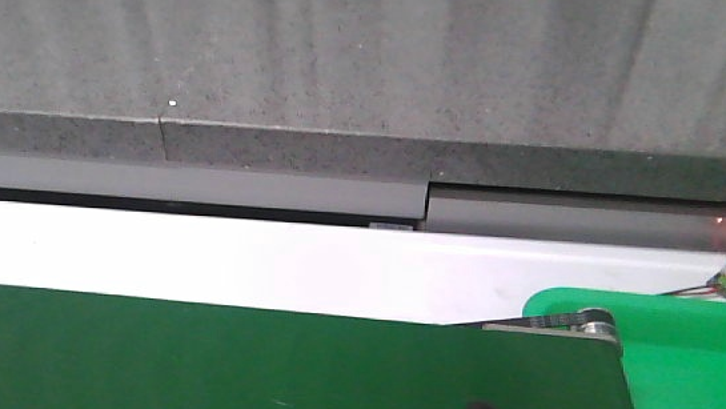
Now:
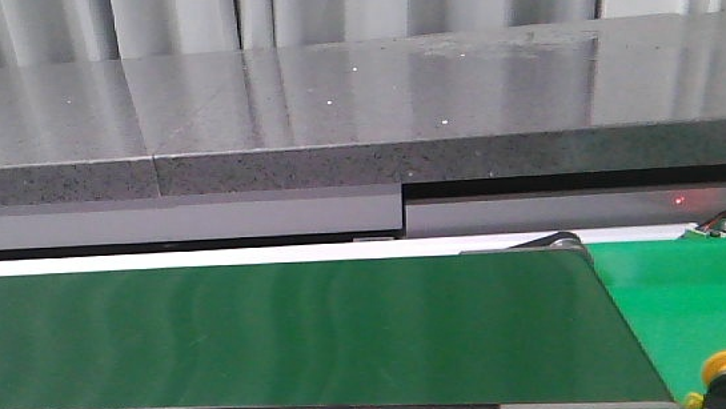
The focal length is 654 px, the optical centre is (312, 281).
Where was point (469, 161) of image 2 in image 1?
[507, 169]
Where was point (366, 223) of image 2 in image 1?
[386, 209]
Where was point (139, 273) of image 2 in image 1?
[142, 303]
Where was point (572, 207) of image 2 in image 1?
[606, 221]
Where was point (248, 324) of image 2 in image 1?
[256, 406]
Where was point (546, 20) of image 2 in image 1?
out of view
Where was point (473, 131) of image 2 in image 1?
[518, 133]
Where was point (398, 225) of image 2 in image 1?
[420, 215]
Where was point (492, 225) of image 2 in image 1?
[518, 227]
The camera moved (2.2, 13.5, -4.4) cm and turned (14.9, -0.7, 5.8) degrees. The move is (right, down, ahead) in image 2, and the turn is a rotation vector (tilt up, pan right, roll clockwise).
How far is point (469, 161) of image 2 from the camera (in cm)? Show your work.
In image 1: (507, 169)
Lens distortion: small
Without the rotation = (507, 169) rotated by (-14.9, 0.7, -5.8) degrees = (509, 321)
Shift in y = 321 − 161 = 160 px
Pixels from centre = 321 − 281 = 40 px
Depth = (focal length × move down − pixels from centre × move ahead) / shift = (654 × 13.5 − 40 × (-4.4)) / 160 = (8829 − (-176)) / 160 = 9005 / 160 = 56.3 cm
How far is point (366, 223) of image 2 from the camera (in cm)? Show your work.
In image 1: (386, 209)
Lens distortion: small
Without the rotation = (386, 209) rotated by (-14.9, 0.7, -5.8) degrees = (395, 372)
Shift in y = 372 − 223 = 149 px
Pixels from centre = 372 − 281 = 91 px
Depth = (focal length × move down − pixels from centre × move ahead) / shift = (654 × 13.5 − 91 × (-4.4)) / 149 = (8829 − (-400.4)) / 149 = 9229.4 / 149 = 61.9 cm
